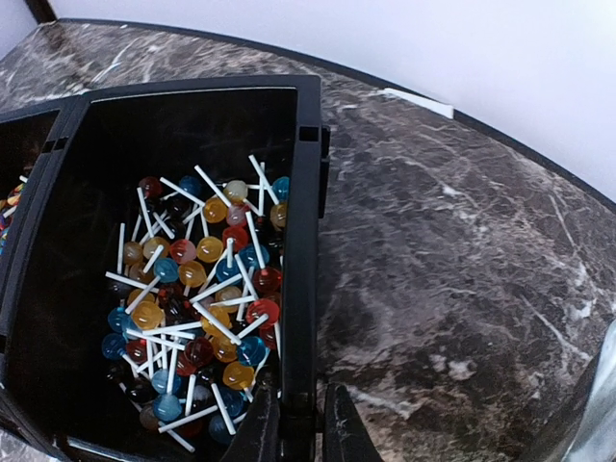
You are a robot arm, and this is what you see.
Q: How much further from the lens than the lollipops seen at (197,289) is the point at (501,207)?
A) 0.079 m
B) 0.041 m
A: B
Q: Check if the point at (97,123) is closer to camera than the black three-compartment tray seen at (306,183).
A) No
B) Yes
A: A
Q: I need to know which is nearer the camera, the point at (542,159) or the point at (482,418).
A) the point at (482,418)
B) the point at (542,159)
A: A
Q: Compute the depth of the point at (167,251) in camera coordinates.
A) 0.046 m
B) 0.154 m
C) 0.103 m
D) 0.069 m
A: B
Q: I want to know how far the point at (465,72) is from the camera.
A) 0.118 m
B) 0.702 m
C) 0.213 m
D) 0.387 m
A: C
